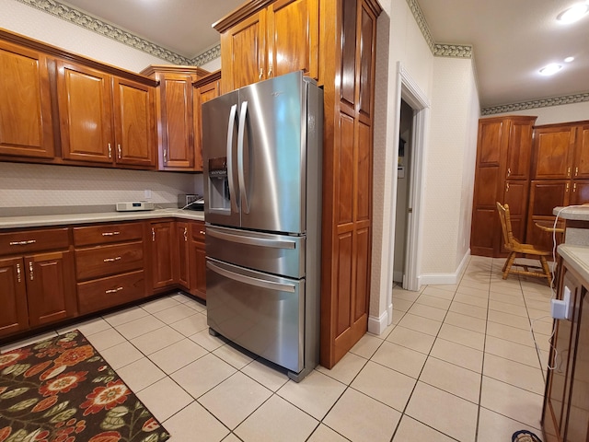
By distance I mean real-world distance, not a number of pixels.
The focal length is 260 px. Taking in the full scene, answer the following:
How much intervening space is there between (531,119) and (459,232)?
2762mm

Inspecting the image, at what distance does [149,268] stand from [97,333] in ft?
2.33

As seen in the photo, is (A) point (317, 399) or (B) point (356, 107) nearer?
(A) point (317, 399)

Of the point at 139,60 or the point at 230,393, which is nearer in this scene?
the point at 230,393

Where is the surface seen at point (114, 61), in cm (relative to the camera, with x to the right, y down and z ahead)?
(-202, -180, 291)

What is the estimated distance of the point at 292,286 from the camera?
5.01ft

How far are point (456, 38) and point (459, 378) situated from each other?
337 centimetres

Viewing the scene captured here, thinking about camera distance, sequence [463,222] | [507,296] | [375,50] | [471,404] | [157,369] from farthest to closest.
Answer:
[463,222]
[507,296]
[375,50]
[157,369]
[471,404]

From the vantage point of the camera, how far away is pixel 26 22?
2.35 metres

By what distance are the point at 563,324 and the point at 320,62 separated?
5.69ft

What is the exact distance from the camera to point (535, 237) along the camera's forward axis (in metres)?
4.55

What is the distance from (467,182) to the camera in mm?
3730

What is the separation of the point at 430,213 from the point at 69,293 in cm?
381

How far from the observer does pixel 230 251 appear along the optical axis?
1831 millimetres

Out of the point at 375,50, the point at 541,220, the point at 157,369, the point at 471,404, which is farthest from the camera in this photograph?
the point at 541,220

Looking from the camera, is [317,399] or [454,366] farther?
[454,366]

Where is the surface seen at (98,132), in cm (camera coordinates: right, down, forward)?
(-193, -87, 254)

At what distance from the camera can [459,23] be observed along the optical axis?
2.63 metres

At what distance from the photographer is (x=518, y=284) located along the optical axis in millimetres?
3334

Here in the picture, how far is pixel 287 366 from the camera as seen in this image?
63.2 inches

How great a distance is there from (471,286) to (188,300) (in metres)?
3.39

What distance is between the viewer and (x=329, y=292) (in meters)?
1.65

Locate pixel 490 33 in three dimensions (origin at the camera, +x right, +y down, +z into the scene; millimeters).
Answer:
(2113, -2014, 2785)
